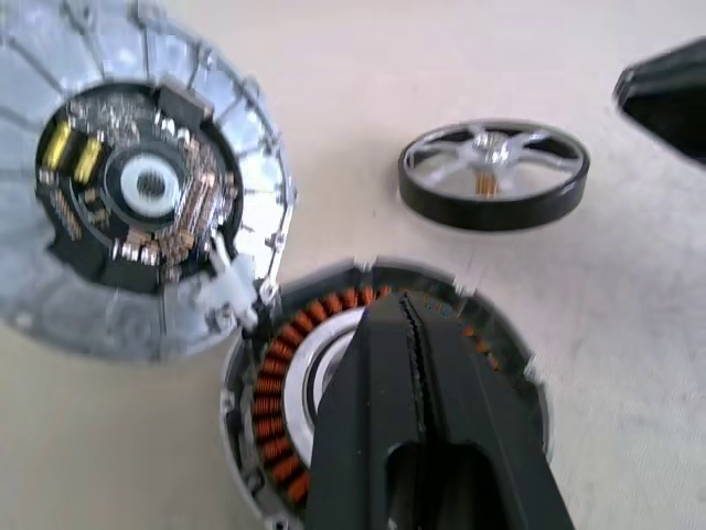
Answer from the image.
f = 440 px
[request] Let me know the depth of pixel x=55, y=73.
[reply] 9.6 centimetres
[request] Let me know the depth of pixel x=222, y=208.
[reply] 13.0 centimetres
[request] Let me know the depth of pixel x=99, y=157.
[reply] 10.5 centimetres
